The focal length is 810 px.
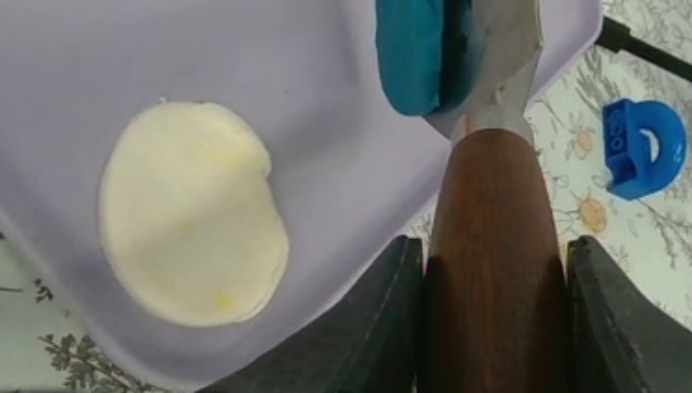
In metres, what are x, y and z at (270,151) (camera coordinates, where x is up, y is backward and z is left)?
(0.015, -0.278, 0.024)

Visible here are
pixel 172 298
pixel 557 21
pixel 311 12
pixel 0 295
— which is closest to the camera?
pixel 0 295

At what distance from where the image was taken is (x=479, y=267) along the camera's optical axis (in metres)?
0.129

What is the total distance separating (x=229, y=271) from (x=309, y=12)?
0.345ft

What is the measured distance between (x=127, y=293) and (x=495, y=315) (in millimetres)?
146

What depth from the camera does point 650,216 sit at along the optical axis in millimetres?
401

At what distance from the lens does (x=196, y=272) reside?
0.249m

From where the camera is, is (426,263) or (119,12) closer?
(426,263)

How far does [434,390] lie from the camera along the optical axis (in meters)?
0.114

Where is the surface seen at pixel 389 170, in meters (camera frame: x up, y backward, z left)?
(0.010, -0.308, -0.017)

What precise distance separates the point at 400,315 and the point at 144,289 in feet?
0.487

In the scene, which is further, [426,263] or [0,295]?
[0,295]

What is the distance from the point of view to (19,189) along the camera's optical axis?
23.3cm

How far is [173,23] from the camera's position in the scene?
270mm

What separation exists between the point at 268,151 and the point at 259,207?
0.072ft

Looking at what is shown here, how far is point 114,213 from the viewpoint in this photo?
0.784ft

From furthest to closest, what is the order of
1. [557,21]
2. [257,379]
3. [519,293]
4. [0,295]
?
[557,21]
[0,295]
[519,293]
[257,379]

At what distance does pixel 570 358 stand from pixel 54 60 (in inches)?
7.21

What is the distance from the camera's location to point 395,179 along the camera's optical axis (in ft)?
1.008

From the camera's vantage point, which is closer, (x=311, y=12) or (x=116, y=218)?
(x=116, y=218)

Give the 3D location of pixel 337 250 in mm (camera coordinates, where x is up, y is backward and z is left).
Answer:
(-18, -284, 2)

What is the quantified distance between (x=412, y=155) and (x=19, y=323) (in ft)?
0.488

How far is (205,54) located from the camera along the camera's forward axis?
0.273m
